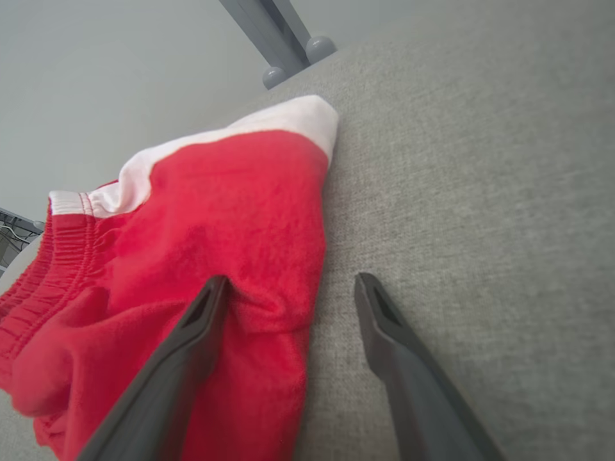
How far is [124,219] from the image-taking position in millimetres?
156

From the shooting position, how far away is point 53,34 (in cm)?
44.2

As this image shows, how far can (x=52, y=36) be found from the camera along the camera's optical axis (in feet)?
1.461

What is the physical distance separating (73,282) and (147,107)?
50.0 cm

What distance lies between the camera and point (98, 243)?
14.8 cm

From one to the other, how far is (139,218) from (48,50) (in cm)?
51.7

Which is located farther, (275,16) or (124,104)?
(124,104)

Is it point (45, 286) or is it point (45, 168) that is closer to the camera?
point (45, 286)

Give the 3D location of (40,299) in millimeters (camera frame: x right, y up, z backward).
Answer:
(-124, -32, -136)

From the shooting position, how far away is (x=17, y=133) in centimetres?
61.6

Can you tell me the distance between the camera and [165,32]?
0.434m

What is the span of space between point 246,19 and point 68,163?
1.808 feet

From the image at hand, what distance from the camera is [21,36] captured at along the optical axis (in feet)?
1.460

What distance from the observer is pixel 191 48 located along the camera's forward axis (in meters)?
0.454

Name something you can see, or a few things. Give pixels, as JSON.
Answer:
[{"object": "red cloth", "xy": [186, 218]}]

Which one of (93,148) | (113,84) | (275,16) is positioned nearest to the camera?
(275,16)

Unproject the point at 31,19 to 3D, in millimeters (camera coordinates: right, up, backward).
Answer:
(-385, 296, -423)

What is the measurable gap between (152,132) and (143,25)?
202mm
